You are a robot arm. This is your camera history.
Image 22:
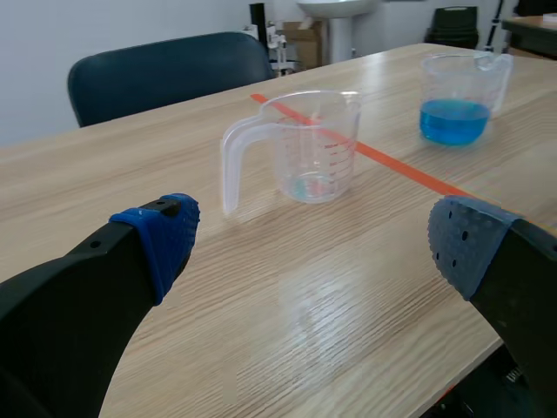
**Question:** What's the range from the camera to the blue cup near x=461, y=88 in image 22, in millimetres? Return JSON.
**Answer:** {"estimate_mm": 363}

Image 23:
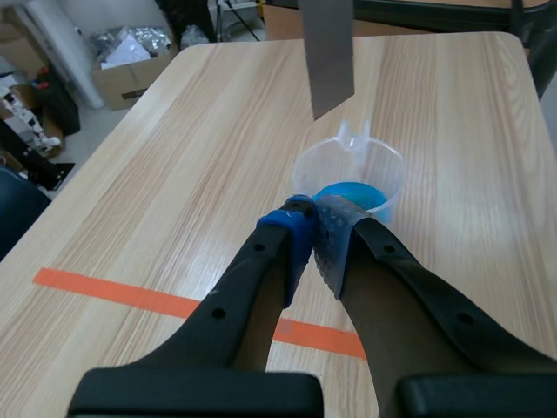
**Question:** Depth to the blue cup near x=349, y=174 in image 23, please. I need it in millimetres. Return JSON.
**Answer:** {"estimate_mm": 331}

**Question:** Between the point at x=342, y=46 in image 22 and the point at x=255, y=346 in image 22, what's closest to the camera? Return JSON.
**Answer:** {"estimate": "point at x=255, y=346 in image 22"}

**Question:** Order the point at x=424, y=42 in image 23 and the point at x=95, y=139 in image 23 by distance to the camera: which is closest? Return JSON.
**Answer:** {"estimate": "point at x=424, y=42 in image 23"}

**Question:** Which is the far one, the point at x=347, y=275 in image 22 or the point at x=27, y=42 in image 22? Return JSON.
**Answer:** {"estimate": "point at x=27, y=42 in image 22"}

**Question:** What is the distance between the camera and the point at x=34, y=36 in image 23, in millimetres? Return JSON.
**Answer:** {"estimate_mm": 1911}

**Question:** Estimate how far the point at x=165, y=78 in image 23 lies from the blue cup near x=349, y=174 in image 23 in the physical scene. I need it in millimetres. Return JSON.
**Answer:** {"estimate_mm": 463}

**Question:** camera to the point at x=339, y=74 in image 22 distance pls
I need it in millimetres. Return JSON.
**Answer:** {"estimate_mm": 696}

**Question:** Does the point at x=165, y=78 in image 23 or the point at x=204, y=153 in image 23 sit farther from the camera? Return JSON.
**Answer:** {"estimate": "point at x=165, y=78 in image 23"}

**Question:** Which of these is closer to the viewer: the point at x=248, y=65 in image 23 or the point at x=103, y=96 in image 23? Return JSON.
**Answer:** {"estimate": "point at x=248, y=65 in image 23"}

